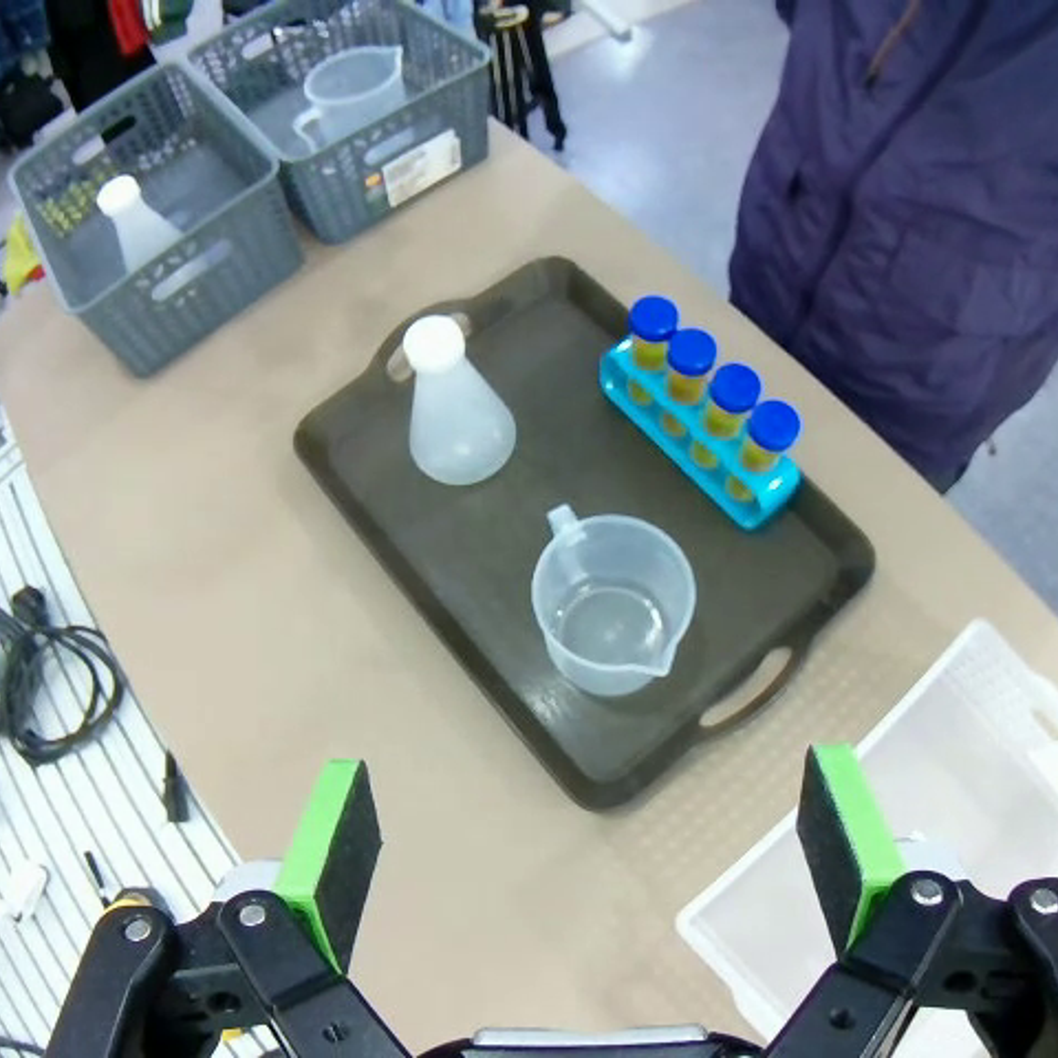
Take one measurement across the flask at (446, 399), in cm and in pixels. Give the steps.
True size ≈ 6.2 cm
Opposite edges: (413, 403), (499, 395)
Size in the image = √((499 - 413)² + (403 - 395)²) = 86 px
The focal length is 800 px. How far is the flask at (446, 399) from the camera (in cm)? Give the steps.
Distance from the camera = focal length × true size / size in the image = 800 × 6.2 / 86 = 57.7 cm
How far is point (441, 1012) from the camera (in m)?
0.48
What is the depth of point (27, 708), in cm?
68.9
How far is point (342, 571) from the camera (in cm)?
59.9
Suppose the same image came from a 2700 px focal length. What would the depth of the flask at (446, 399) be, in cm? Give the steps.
Distance from the camera = focal length × true size / size in the image = 2700 × 6.2 / 86 = 194.7 cm
